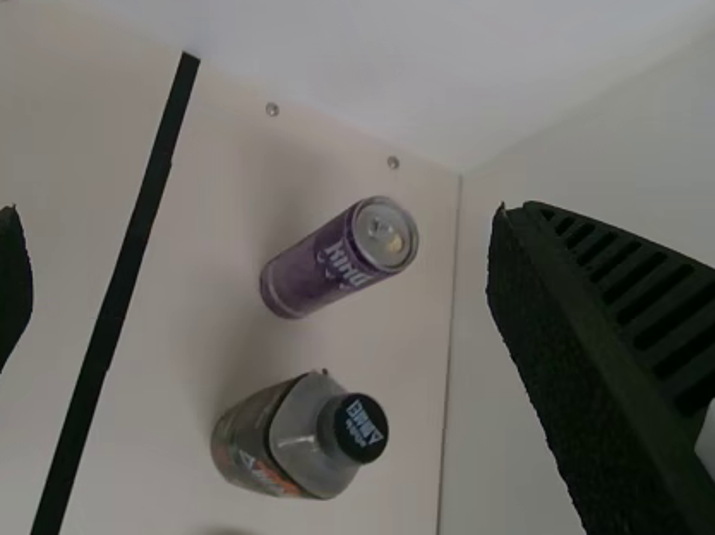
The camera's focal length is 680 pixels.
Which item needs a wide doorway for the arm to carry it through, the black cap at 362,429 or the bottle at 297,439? the bottle
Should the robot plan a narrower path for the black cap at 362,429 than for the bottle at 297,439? yes
